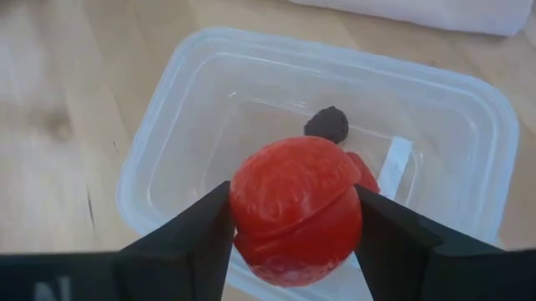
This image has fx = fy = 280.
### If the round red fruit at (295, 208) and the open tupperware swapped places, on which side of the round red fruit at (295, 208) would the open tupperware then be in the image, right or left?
right

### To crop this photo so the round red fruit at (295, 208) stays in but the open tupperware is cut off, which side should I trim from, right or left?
left

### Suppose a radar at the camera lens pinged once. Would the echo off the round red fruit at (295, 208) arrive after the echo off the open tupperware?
no

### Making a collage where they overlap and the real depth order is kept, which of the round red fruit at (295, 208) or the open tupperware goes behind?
the open tupperware

